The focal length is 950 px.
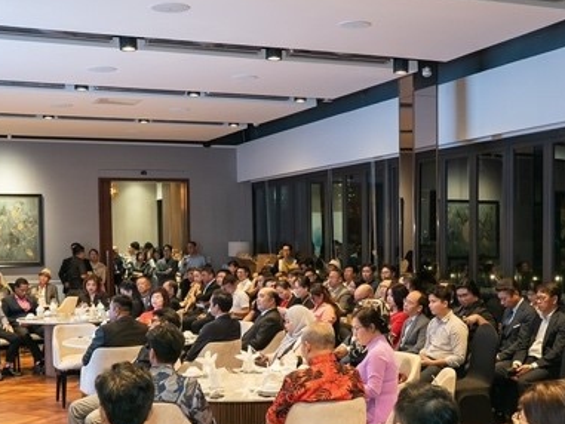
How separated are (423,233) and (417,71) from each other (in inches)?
82.0

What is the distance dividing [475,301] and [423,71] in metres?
3.48

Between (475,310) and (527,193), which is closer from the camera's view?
(475,310)

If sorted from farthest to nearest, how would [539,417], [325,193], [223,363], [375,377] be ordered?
1. [325,193]
2. [223,363]
3. [375,377]
4. [539,417]

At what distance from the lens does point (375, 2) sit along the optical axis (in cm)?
775

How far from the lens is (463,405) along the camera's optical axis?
288 inches

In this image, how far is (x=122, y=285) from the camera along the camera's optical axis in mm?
17162

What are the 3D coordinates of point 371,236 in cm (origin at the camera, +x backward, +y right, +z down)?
(-1374, 129, 36)

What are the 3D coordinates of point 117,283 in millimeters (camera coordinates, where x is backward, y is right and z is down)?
(-18444, -3213, 1412)

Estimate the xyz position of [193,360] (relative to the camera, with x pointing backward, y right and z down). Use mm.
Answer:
(-7463, -708, 1187)

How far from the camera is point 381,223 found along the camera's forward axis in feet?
44.3

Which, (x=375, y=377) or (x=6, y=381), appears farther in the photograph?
(x=6, y=381)

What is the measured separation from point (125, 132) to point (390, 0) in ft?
32.2

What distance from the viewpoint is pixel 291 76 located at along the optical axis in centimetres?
1129

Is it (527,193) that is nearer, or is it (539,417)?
(539,417)

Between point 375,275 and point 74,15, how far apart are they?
5926 mm

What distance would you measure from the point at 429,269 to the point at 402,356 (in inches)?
202

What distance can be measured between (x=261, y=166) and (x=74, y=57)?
7.59m

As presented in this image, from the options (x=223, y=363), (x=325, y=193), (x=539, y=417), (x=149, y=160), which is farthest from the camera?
(x=149, y=160)

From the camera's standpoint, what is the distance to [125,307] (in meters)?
7.65

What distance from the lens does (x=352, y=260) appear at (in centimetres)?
1425

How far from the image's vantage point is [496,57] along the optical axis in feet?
34.6

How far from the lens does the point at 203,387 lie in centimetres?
599
